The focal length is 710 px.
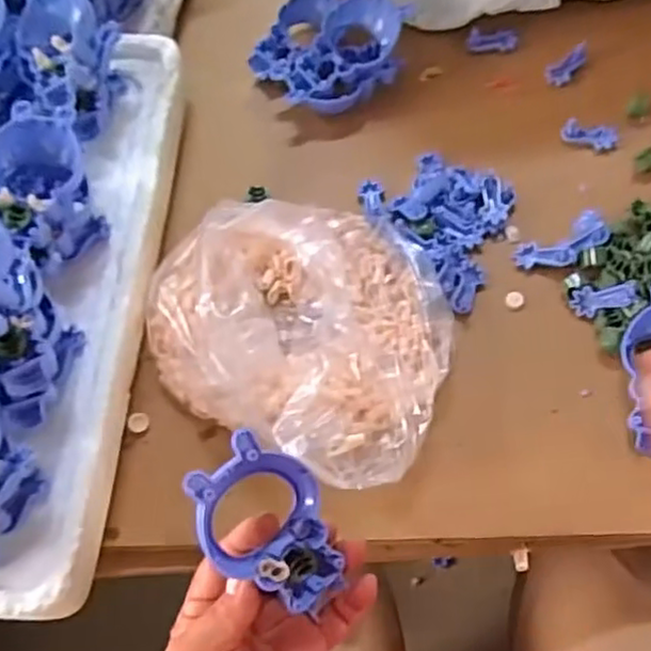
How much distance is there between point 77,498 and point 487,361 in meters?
0.27

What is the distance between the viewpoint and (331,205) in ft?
1.80

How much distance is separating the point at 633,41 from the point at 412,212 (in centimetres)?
25.9

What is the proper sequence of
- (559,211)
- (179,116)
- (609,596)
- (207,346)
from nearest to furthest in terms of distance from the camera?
(207,346) < (609,596) < (559,211) < (179,116)

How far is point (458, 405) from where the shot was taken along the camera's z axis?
45.9 centimetres

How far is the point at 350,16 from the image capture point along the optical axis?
0.58 metres

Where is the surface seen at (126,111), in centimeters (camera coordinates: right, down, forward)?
(-14.5, -15.5, 56.1)

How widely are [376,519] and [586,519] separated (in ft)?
0.42

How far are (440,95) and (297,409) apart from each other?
1.015ft

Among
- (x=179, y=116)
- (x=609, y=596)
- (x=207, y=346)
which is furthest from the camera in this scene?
(x=179, y=116)

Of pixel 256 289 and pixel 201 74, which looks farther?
pixel 201 74

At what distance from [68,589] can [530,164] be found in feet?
1.41

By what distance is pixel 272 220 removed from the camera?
0.49 meters

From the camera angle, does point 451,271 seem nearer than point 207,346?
No

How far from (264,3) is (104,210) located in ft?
0.88

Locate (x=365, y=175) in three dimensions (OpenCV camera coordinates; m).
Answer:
(0.032, -0.112, 0.560)

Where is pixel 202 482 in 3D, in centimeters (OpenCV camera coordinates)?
(-5.4, 7.0, 31.4)

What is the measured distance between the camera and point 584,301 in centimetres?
47.4

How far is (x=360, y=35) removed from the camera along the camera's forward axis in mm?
600

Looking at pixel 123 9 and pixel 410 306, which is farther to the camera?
pixel 123 9

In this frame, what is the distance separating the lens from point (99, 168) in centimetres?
53.9

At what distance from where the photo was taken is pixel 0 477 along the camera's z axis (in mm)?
390

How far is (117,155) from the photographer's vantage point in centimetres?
53.9
